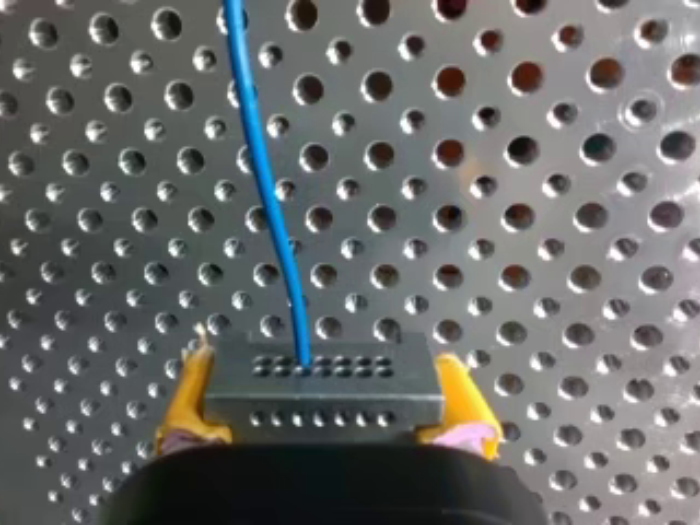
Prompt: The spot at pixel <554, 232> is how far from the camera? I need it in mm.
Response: The camera is 201mm from the spot at pixel <554, 232>.

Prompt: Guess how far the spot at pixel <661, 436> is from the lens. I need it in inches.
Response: About 8.9in from the camera.

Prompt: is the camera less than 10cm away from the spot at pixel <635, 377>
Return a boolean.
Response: false

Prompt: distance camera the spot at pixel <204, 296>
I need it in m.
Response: Depth: 0.229m.

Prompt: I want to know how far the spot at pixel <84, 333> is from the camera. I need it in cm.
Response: The camera is 24.3cm from the spot at pixel <84, 333>.

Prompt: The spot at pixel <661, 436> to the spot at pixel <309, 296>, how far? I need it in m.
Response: Somewhere around 0.127m.

